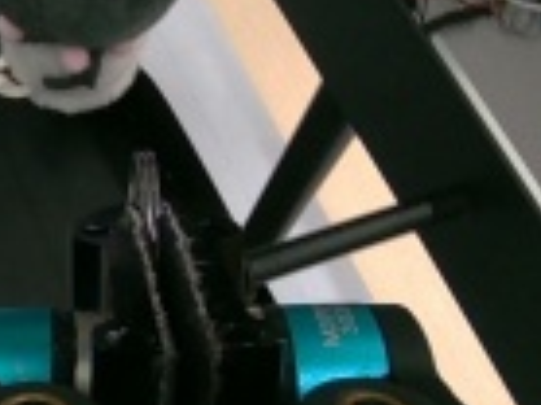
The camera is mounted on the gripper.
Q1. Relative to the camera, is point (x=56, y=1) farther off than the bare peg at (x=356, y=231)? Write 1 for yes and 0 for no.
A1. 1

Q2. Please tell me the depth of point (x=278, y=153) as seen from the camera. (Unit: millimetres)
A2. 359 mm.

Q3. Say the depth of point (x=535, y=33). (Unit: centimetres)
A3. 131.2 cm.

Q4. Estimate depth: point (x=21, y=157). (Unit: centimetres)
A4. 32.2 cm.

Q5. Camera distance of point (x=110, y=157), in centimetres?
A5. 33.0 cm.

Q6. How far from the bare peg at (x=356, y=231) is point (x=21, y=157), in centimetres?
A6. 21.7 cm.

